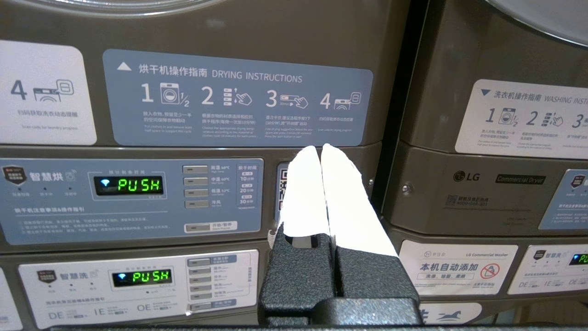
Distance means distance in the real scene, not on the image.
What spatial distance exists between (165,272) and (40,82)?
253mm

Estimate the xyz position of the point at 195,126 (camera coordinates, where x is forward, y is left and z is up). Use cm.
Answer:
(32.0, 10.7, 4.3)

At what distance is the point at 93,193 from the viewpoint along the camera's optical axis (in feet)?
1.06

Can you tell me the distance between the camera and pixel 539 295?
527 mm

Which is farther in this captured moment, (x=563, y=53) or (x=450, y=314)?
(x=450, y=314)

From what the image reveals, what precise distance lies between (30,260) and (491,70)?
588mm

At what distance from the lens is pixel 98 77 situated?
28.2 cm

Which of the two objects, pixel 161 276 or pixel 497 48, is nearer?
pixel 497 48

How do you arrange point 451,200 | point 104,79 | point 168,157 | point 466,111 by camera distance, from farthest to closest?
point 451,200
point 466,111
point 168,157
point 104,79

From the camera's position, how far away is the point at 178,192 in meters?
0.34

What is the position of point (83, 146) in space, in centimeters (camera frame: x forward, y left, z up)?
(30.5, 21.8, 2.1)

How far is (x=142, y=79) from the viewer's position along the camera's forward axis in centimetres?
29.1

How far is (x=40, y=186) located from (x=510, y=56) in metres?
0.54

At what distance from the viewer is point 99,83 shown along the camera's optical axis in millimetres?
284

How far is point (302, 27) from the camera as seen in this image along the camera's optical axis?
12.16 inches

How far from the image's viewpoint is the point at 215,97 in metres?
0.31

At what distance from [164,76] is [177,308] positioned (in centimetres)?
31.4

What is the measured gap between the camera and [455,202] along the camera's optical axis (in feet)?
1.39

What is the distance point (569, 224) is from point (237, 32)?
1.852 ft

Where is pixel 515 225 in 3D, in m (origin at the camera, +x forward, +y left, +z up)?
(0.452, -0.339, -0.091)

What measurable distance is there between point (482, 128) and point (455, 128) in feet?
0.12

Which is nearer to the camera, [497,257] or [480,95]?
[480,95]

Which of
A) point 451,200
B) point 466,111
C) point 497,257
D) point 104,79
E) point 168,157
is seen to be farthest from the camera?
point 497,257
